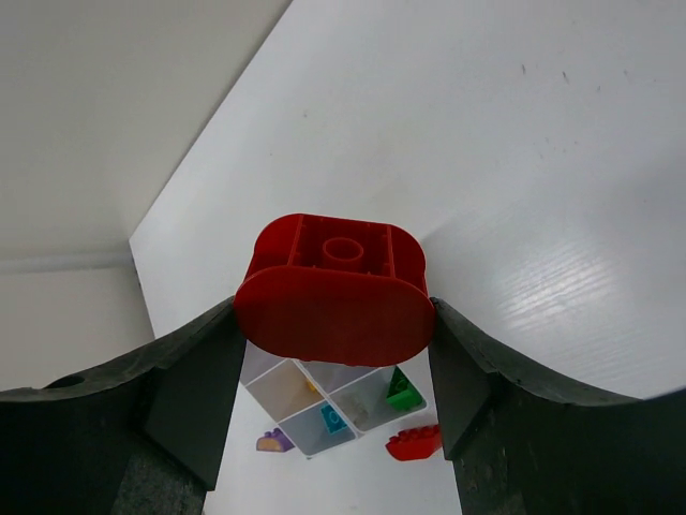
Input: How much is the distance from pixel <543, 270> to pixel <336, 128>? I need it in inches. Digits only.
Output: 11.5
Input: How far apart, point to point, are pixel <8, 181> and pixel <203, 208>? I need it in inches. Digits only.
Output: 11.3
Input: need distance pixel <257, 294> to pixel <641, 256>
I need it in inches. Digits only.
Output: 12.4
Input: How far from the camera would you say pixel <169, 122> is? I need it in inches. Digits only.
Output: 26.3
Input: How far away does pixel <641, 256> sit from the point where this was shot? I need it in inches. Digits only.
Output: 12.5
